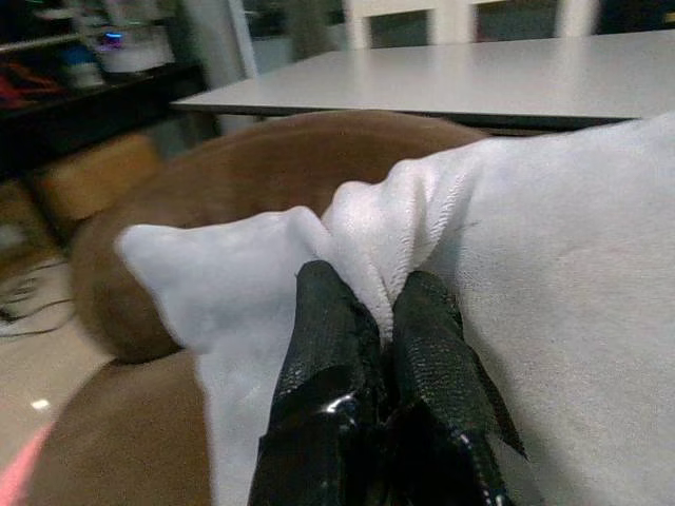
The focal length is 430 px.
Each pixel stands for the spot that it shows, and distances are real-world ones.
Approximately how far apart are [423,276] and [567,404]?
0.035 m

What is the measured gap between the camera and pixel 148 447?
0.597 m

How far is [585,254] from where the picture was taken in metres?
0.086

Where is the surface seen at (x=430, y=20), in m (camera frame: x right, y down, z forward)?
(0.267, -0.653, 1.212)

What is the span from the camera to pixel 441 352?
0.208 ft

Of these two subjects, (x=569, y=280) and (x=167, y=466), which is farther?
(x=167, y=466)

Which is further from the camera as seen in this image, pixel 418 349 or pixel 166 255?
pixel 166 255

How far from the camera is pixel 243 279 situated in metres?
0.118

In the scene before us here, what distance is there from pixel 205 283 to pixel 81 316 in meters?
0.735

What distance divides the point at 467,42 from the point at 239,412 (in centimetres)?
129.0

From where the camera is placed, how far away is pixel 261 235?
0.116 meters

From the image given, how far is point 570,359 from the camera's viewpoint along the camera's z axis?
0.268 feet

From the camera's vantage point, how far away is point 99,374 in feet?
2.565

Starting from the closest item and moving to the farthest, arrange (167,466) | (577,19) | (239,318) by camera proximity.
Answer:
1. (239,318)
2. (167,466)
3. (577,19)

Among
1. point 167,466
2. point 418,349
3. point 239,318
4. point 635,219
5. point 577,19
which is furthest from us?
point 577,19

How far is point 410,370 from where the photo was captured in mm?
62

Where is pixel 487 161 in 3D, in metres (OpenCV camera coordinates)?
(0.035, -0.021, 0.100)

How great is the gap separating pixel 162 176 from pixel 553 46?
2.890 ft

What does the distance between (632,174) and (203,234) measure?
107mm

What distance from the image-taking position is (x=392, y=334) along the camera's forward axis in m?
0.071

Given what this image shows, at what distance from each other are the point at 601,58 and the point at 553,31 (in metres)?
0.280

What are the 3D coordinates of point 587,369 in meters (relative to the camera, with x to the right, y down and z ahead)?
(0.047, 0.022, 0.080)
